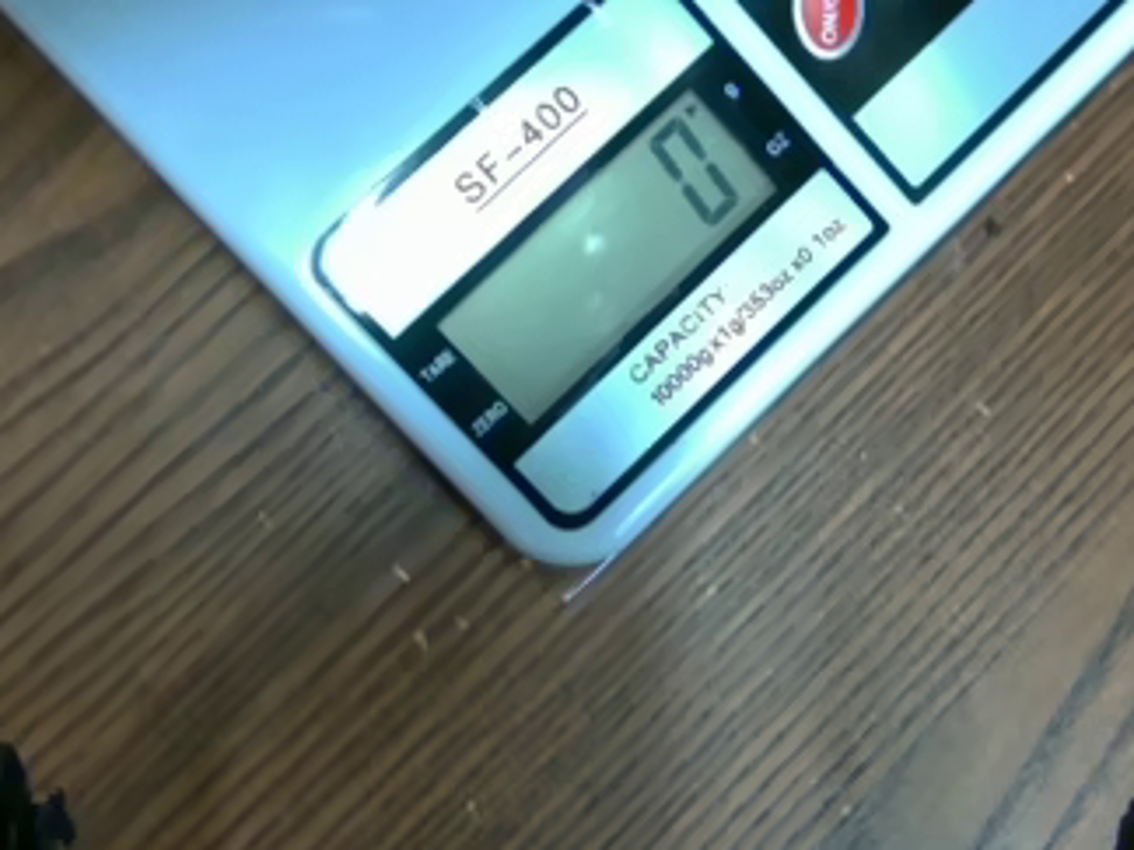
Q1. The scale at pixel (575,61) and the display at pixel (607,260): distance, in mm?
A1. I get 29 mm.

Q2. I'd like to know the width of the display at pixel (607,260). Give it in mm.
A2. Best guess: 20 mm.

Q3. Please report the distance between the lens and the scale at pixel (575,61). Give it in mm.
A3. I'd say 163 mm.

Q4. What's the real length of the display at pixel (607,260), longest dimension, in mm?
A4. I'd guess 50 mm.

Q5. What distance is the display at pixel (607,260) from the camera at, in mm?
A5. About 165 mm.

